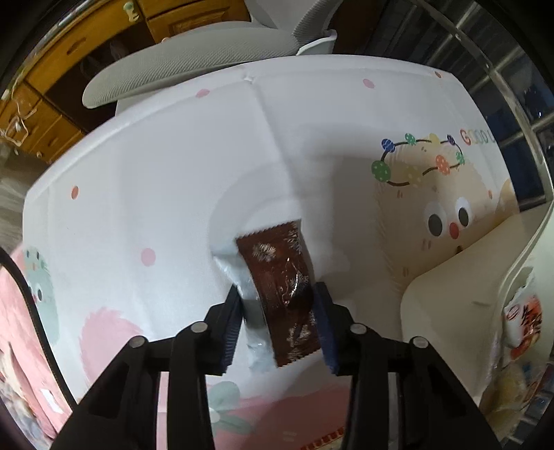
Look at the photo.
**Question:** In this picture, how far from the camera is pixel <289, 209>, in centimeters? Reply in plain English.
**Answer:** It's 13.5 centimetres away.

**Question:** How far off is pixel <116, 172> from whoever took this picture, in centimeters? Reply in plain English.
**Answer:** Pixel <116, 172> sits about 13.4 centimetres away.

**Question:** What's the length of the vector from pixel <319, 290> to pixel <183, 264>, in centimeters? Reply in plain English.
**Answer:** It's about 8.7 centimetres.

**Question:** Which is nearer to the camera, would you say: pixel <319, 290> or pixel <183, 264>? Reply in plain English.
**Answer:** The nearer one is pixel <319, 290>.

**Question:** In terms of depth, which comes first from the camera: pixel <124, 352> or pixel <347, 118>? Reply in plain English.
**Answer:** That would be pixel <124, 352>.

